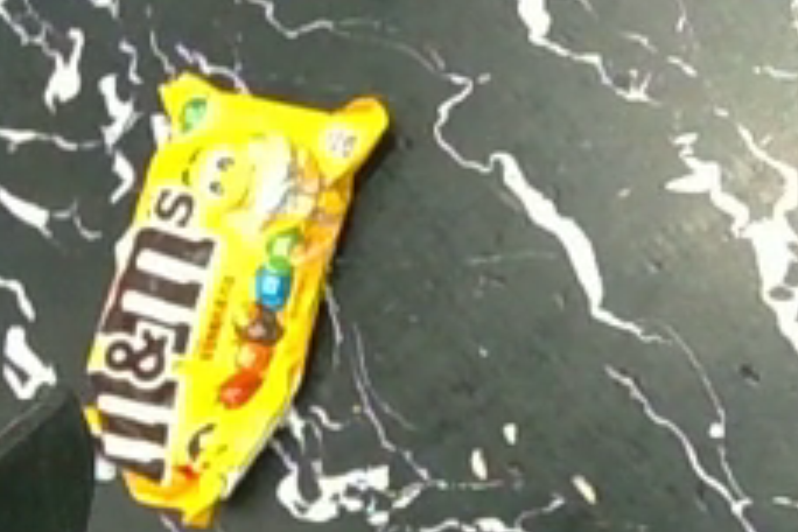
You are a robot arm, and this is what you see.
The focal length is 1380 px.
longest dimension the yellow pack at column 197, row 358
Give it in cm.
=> About 11.1 cm.
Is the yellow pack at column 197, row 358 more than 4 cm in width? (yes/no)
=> Yes.
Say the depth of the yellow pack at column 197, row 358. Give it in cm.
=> About 35.9 cm.
